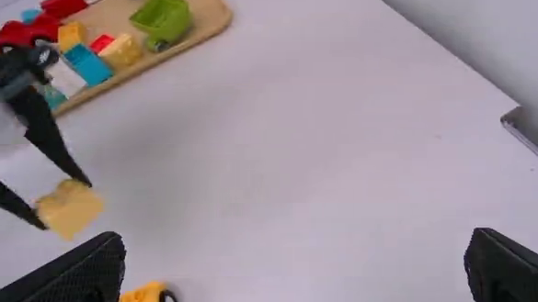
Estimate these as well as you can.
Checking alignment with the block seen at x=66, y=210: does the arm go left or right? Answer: I'm going with left.
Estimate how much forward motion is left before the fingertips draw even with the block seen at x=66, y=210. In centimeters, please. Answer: Approx. 11.6 centimeters.
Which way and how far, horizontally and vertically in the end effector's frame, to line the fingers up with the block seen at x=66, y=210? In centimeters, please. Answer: The gripper should go 15.4 centimeters left and 8.6 centimeters down.
